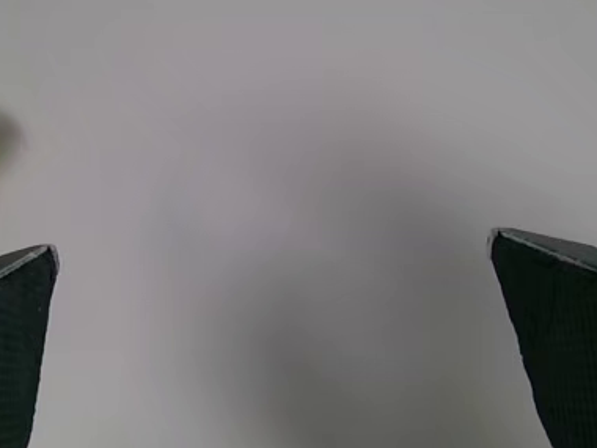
What's the depth to the point at column 514, row 283? (in cm) Reply in plain English.
=> That's 9.9 centimetres.
What's the depth to the point at column 586, row 323? (in cm) Reply in plain English.
=> That's 8.0 centimetres.
What's the depth to the point at column 8, row 272? (in cm) Reply in plain English.
=> That's 7.6 centimetres.
What's the depth to the point at column 567, row 422? (in cm) Reply in plain English.
=> That's 8.5 centimetres.
